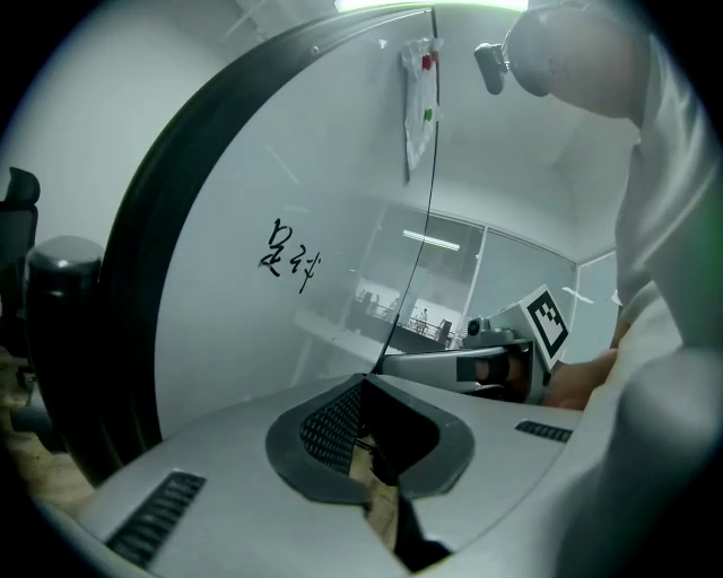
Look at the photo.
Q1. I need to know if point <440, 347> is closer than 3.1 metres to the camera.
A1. Yes

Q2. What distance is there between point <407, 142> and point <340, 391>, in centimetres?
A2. That's roughly 28.8 centimetres.

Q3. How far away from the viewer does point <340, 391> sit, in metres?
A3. It's about 0.083 metres away.

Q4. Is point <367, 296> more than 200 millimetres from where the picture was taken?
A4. Yes

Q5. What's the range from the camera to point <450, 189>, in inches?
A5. That's 69.7 inches.

